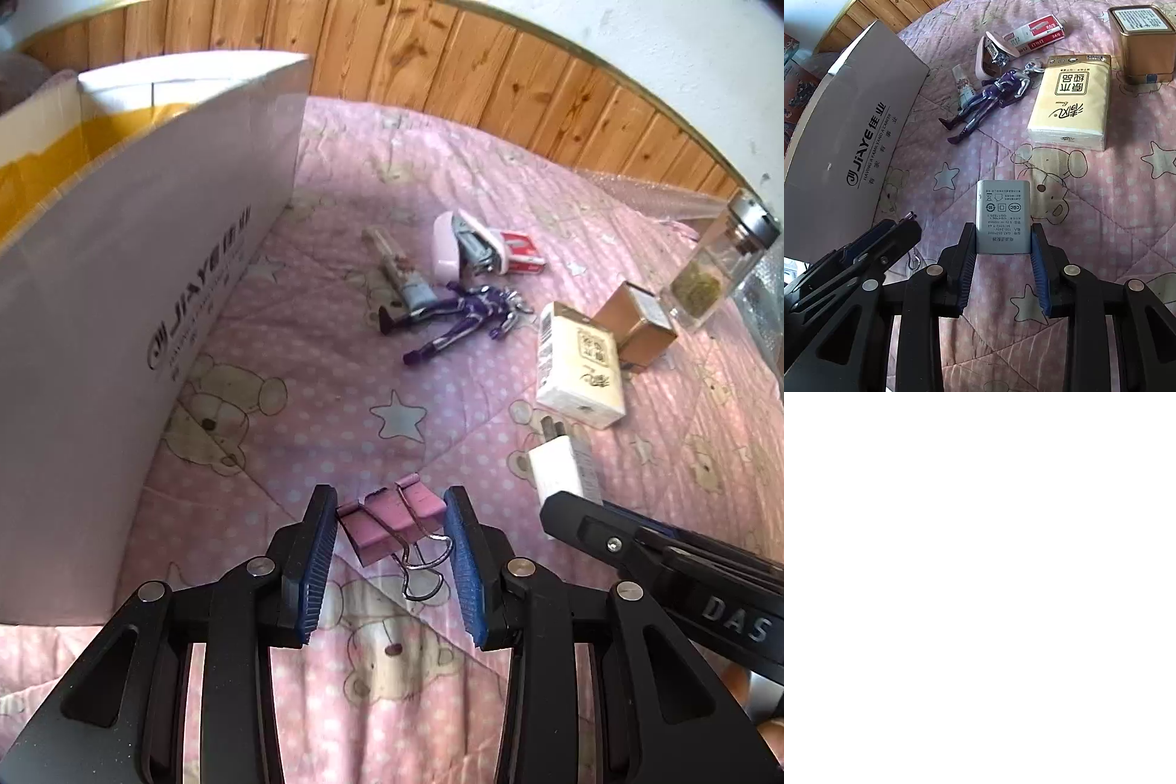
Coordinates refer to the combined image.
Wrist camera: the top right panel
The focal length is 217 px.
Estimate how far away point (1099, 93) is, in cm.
12.4
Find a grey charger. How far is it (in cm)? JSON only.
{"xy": [1003, 216], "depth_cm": 11.4}
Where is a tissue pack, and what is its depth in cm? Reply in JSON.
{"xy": [1073, 100], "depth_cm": 13.1}
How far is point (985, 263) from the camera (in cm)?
14.4
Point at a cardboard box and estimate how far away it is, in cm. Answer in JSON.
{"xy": [851, 146], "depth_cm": 19.4}
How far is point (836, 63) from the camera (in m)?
0.28
